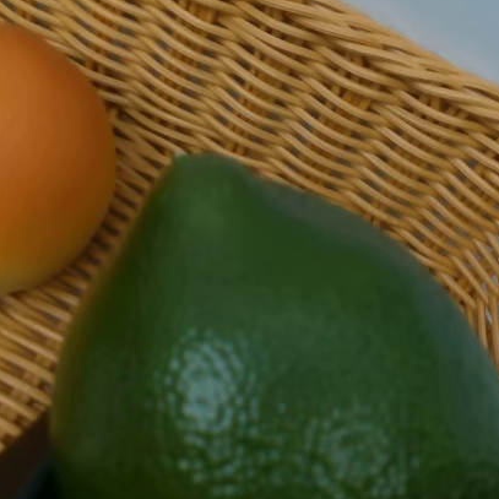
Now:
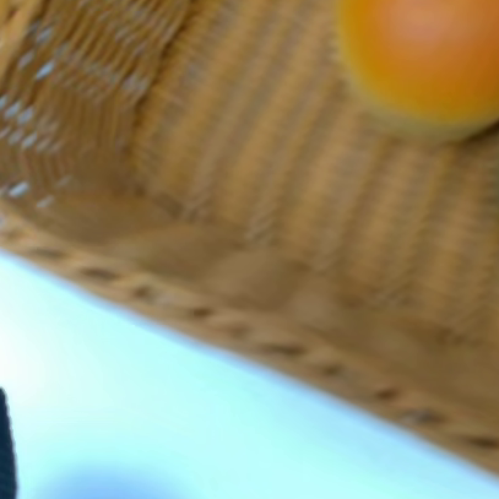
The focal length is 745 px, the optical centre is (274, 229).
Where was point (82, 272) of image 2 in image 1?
out of view
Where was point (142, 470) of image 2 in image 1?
out of view
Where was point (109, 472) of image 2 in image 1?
out of view
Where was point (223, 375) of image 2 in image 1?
out of view
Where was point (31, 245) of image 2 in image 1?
out of view
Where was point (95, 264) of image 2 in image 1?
out of view
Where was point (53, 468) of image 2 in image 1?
out of view
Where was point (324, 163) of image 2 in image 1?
out of view
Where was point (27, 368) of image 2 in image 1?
out of view
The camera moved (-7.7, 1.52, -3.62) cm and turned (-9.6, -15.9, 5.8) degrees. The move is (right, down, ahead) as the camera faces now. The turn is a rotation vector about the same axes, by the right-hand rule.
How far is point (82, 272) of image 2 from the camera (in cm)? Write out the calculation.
Match in image 1: out of view, so can't triangulate
Depth: about 18.8 cm
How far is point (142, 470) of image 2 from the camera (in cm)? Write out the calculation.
Match in image 1: out of view, so can't triangulate
Depth: about 25.3 cm
